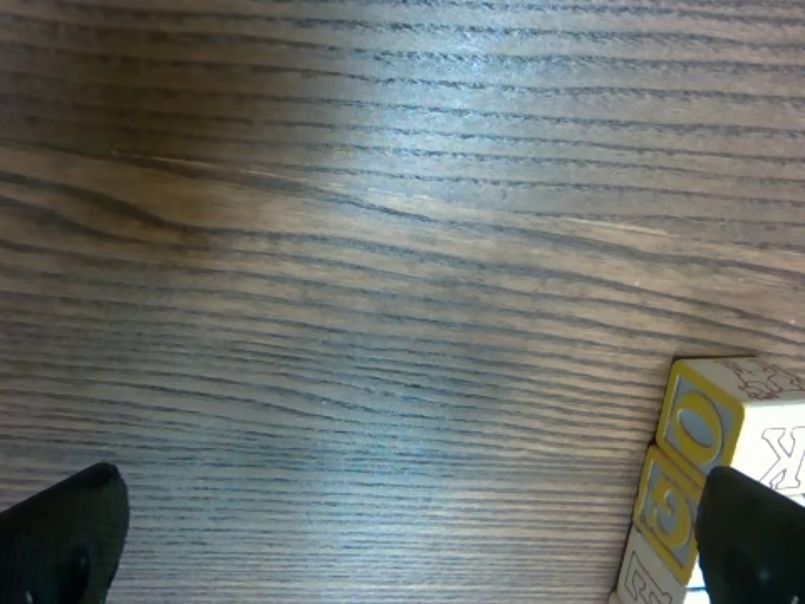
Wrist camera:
1. aim check on the block at column 750, row 420, tolerance 4 cm
no
